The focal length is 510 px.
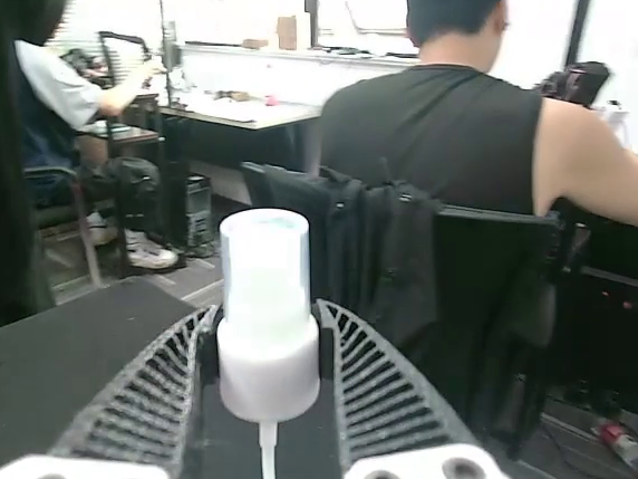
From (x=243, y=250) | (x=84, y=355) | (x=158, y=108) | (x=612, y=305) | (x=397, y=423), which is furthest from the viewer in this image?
(x=158, y=108)

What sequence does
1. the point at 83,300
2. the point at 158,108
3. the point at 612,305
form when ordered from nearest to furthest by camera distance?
the point at 83,300 → the point at 612,305 → the point at 158,108

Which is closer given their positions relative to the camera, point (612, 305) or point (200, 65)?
point (612, 305)

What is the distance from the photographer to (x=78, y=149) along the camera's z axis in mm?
1859

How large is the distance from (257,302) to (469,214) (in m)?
0.537

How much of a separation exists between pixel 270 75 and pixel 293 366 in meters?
2.702

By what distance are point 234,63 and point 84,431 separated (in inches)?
114.23

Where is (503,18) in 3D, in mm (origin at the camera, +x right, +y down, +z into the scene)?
(263, -316, 731)

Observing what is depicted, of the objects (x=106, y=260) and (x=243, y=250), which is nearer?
(x=243, y=250)

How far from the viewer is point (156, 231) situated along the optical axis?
6.958 feet

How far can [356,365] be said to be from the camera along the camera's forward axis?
0.352 ft

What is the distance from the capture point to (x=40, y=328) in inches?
24.32

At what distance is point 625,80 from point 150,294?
65.30 inches

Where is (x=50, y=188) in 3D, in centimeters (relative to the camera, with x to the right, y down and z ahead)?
(-94.6, -18.1, 175.1)

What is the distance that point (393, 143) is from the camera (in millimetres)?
717

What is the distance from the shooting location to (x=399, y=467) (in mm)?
77

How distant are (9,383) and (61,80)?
4.496ft

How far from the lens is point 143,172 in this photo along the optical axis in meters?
1.952

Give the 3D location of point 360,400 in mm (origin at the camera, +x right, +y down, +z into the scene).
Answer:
(8, 31, 98)

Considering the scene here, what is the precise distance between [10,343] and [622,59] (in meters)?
1.843

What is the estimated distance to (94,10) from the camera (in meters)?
2.574

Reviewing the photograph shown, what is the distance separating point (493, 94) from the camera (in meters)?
0.675
